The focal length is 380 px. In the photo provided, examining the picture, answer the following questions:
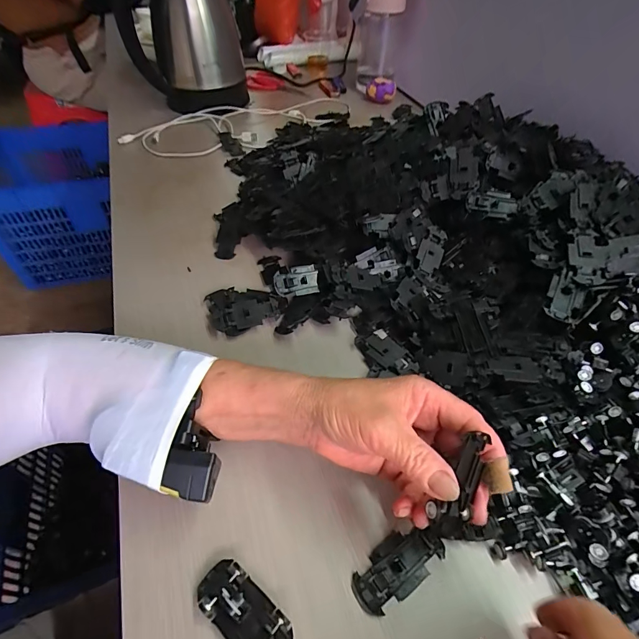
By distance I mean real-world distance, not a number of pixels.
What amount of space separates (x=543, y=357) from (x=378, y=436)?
179 millimetres

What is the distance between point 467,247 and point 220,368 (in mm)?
303

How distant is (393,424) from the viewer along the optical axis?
9.08 inches

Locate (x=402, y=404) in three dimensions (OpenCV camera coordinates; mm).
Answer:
(54, 56, 247)

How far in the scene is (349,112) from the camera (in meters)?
0.720

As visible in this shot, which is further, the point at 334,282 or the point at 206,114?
the point at 206,114

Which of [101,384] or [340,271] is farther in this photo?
[340,271]

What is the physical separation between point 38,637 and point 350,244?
476mm

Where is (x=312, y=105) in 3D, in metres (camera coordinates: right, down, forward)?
(-0.013, -0.419, 0.741)

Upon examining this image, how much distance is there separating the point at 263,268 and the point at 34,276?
1254mm

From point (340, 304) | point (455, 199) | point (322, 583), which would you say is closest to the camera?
point (322, 583)

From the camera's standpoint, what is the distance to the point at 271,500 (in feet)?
0.906

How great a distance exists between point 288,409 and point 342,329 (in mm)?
134

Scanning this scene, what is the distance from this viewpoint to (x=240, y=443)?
11.53 inches

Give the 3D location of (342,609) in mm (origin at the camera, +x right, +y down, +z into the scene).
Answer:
(14, 180, 235)

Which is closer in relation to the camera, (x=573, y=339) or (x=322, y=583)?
(x=322, y=583)

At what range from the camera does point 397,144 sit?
19.12 inches

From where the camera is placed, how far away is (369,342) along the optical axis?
1.185 feet

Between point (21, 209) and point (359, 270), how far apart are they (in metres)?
1.221

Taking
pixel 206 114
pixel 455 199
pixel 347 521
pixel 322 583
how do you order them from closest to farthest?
pixel 322 583 < pixel 347 521 < pixel 455 199 < pixel 206 114

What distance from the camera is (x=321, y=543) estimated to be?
0.855 ft

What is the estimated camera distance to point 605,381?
1.023ft

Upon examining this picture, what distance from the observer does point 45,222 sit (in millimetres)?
1175
